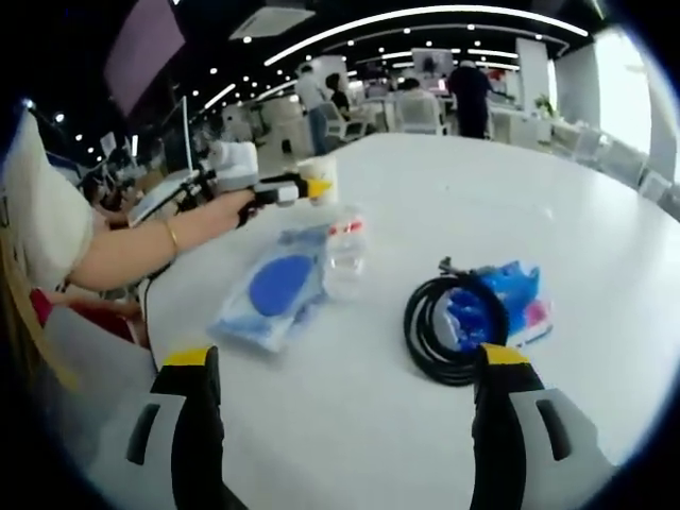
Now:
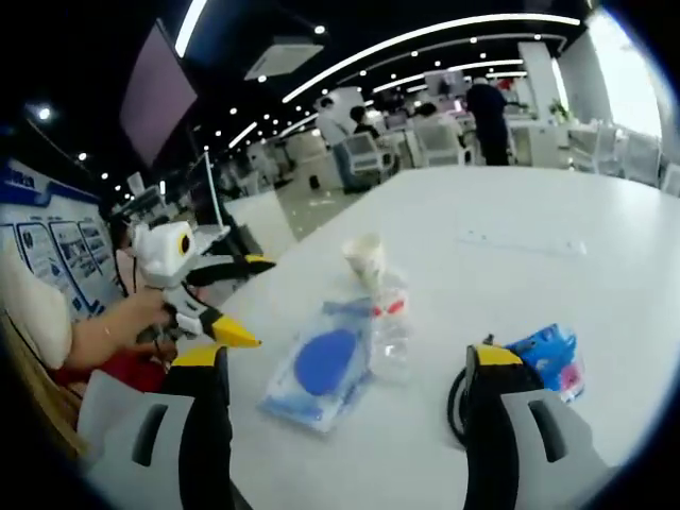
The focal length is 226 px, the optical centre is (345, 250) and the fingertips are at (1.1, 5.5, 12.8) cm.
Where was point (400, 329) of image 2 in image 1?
[354, 246]
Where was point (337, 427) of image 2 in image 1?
[288, 347]
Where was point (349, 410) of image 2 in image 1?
[300, 329]
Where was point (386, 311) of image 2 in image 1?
[341, 231]
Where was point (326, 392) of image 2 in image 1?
[278, 313]
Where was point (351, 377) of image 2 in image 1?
[304, 299]
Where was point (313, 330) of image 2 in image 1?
[270, 256]
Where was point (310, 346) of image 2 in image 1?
[265, 271]
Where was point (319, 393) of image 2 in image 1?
[271, 314]
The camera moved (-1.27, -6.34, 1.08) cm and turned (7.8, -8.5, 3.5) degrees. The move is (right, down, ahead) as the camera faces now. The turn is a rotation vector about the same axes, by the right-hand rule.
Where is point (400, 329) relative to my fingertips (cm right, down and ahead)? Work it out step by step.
In image 1: (354, 246)
Lens distortion: too large to triangulate
Depth ≈ 24.5 cm
Right of the camera ≈ 6.4 cm
Down from the camera ≈ 9.2 cm
From the fingertips = (right, down, depth) − fingertips = (6.4, 9.2, 24.5) − (1.1, 5.5, 12.8) = (5.3, 3.7, 11.7) cm
If I closed now, would that point be between the fingertips? no
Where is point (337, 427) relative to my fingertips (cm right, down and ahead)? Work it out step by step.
In image 1: (288, 347)
Lens distortion: too large to triangulate
Depth ≈ 19.8 cm
Right of the camera ≈ -0.9 cm
Down from the camera ≈ 20.1 cm
From the fingertips = (right, down, depth) − fingertips = (-0.9, 20.1, 19.8) − (1.1, 5.5, 12.8) = (-2.0, 14.6, 7.0) cm
If I closed now, would that point be between the fingertips? no
